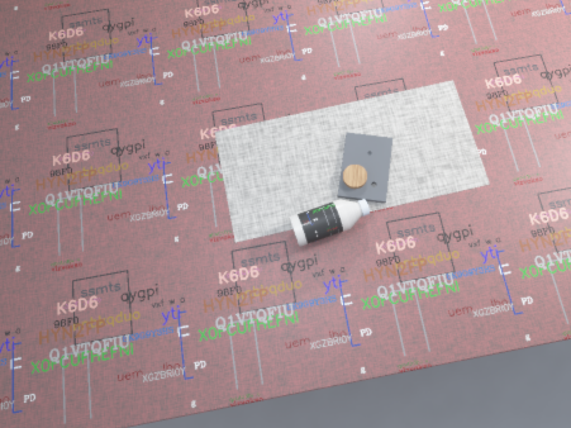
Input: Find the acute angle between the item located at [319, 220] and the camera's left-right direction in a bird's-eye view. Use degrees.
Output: about 19°
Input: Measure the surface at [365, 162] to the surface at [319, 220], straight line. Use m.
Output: about 0.165 meters
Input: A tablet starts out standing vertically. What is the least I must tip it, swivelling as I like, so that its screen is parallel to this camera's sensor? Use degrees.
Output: about 72°
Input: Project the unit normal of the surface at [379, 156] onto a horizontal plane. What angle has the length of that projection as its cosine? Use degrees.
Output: about 90°
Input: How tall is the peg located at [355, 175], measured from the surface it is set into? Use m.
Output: about 0.011 meters
